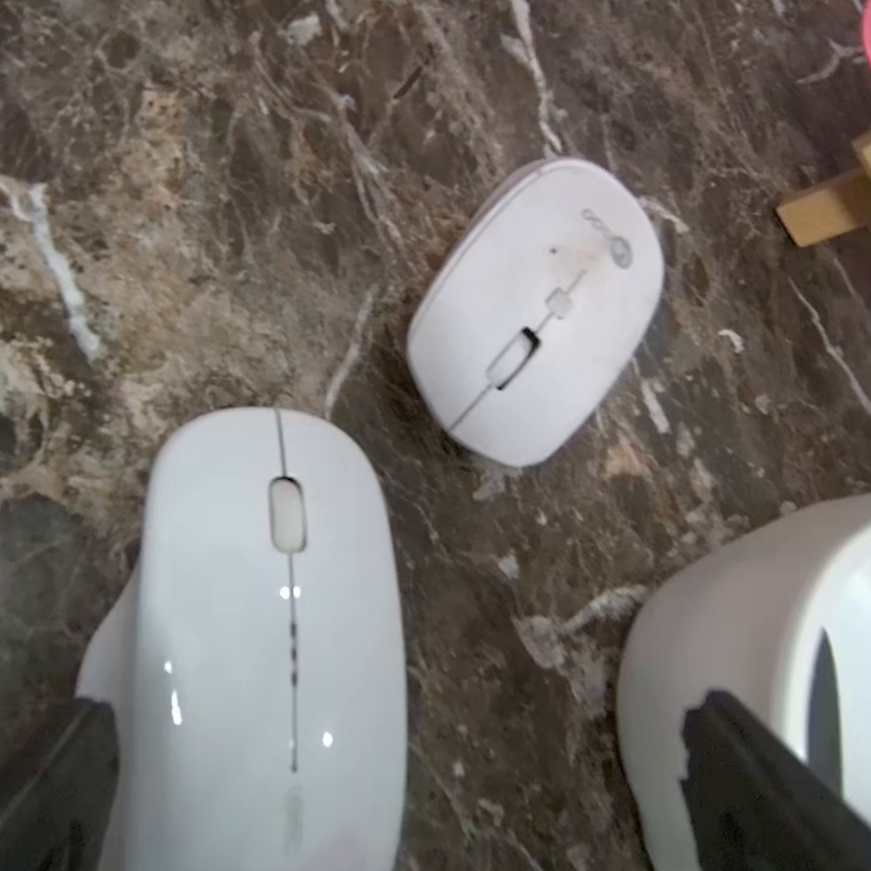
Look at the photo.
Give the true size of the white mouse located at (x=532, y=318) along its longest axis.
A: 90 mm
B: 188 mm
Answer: A
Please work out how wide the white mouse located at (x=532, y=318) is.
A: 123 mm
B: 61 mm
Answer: B
